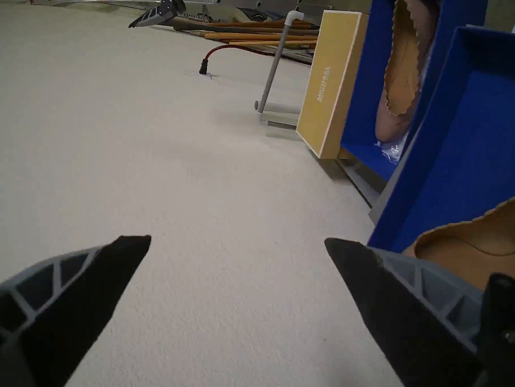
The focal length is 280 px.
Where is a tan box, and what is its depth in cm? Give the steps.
Location: (342, 35)
Edges: (315, 153), (346, 11)
Apparent size = √((346 - 315)² + (153 - 11)²) = 145 px
Physical size ≈ 28.0 cm
Distance from the camera = focal length · physical size / apparent size = 280 · 28.0 / 145 = 54.1 cm
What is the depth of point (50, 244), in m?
0.329
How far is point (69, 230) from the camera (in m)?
0.355
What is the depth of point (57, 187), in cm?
41.0
